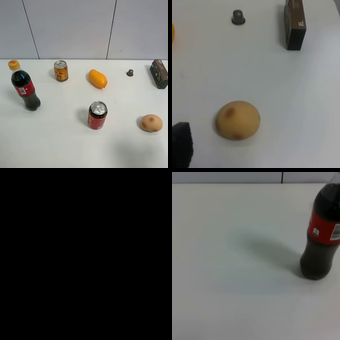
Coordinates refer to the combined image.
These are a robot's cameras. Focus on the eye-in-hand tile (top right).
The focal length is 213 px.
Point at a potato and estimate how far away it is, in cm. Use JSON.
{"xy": [237, 120], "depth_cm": 34.2}
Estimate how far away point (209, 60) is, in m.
0.469
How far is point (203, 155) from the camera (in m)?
0.352
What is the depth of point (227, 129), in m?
0.344
